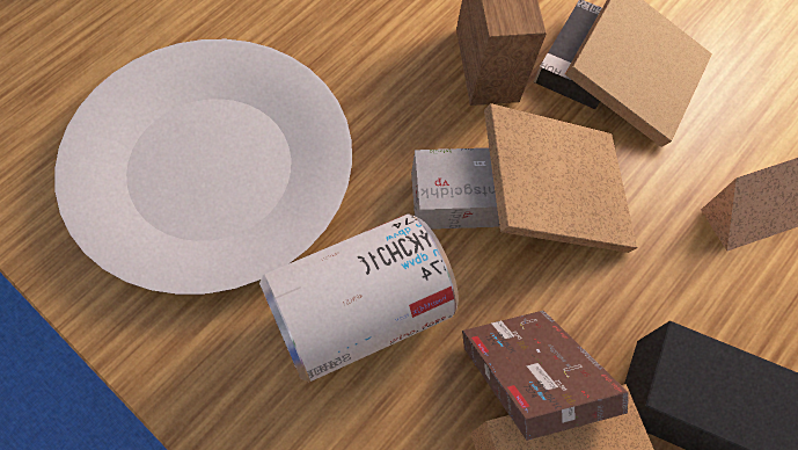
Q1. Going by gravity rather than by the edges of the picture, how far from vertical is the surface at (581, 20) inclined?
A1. 90 deg

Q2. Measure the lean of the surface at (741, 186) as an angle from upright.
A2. 39 deg

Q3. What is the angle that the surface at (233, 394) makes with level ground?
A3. 0 deg

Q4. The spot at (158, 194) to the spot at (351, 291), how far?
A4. 19 centimeters

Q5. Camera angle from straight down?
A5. 27 deg

